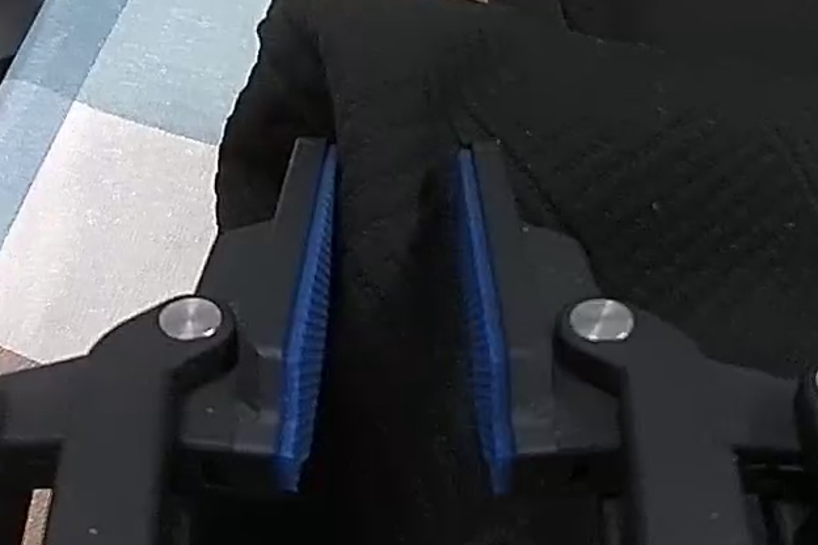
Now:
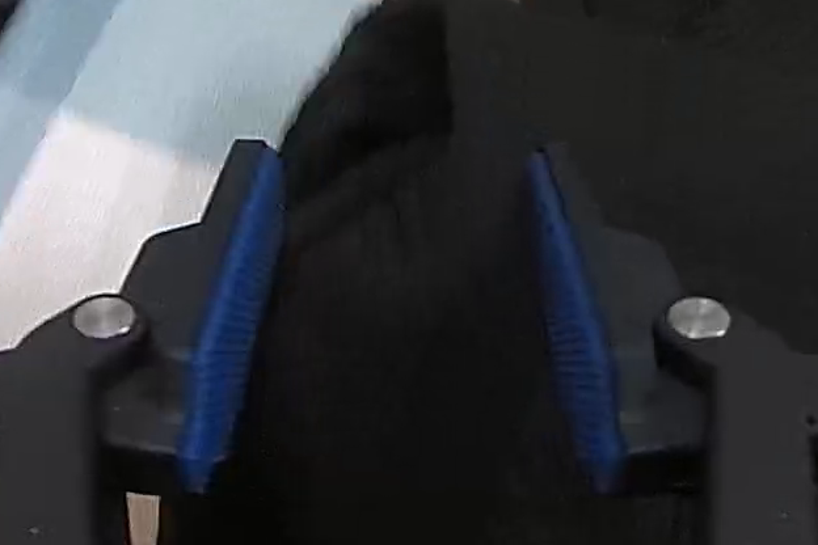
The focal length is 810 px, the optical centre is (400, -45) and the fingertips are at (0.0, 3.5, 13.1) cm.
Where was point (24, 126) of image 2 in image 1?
[39, 131]
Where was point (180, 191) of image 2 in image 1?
[196, 184]
